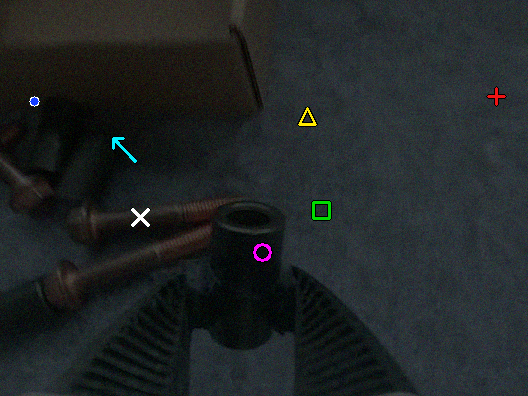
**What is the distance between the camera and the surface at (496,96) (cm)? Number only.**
18.4

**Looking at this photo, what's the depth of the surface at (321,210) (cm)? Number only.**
18.0

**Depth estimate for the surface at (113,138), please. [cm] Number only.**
19.7

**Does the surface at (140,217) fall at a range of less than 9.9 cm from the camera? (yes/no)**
No

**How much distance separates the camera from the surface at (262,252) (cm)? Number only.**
10.4

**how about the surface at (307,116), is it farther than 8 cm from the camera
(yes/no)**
Yes

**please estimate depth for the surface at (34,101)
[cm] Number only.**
20.3

